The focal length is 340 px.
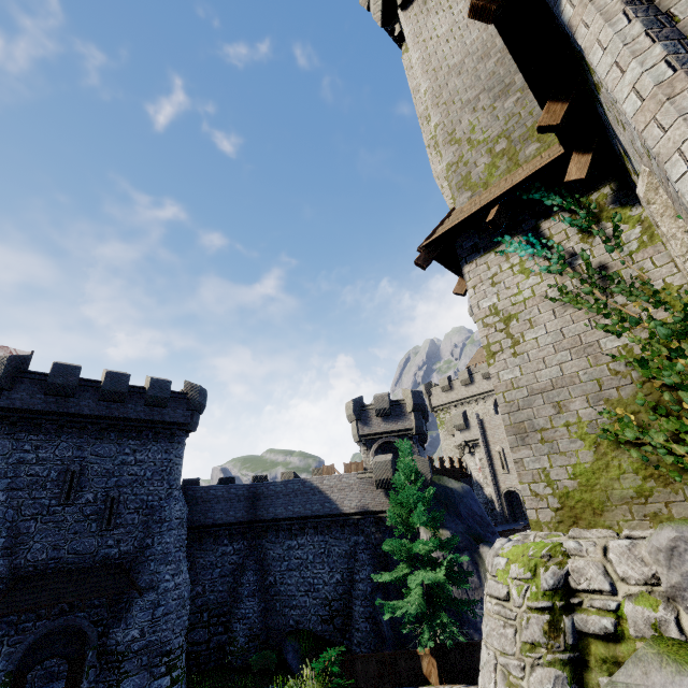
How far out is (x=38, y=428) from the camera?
18766 mm

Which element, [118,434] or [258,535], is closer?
[118,434]

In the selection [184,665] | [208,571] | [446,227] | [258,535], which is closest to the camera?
[446,227]

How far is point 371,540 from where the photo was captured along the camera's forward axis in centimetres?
2316

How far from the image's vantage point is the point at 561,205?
240 inches

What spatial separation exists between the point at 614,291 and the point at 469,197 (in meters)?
3.75

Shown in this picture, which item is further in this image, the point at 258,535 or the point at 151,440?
the point at 258,535

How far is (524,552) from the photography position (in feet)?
15.7

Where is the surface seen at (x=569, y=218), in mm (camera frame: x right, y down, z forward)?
(3767, -2095, 5754)

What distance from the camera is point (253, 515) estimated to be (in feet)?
84.1

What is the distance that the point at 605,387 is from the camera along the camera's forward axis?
5016 mm

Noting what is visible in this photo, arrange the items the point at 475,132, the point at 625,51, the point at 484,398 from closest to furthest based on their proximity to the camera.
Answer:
the point at 625,51, the point at 475,132, the point at 484,398

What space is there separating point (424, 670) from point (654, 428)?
17.0 meters

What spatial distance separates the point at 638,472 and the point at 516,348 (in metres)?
2.38

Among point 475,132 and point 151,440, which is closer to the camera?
point 475,132

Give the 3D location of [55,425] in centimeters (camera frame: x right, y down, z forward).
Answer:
(-1628, 458, 1941)

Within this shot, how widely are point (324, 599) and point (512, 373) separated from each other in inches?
930

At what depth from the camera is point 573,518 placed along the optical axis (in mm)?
4934

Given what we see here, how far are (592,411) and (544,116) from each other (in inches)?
166

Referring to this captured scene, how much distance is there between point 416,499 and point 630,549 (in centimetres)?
1522

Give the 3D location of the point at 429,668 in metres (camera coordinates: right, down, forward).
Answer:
(3.71, 14.07, 14.94)

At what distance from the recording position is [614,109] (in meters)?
3.71

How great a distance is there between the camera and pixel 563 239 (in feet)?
19.5
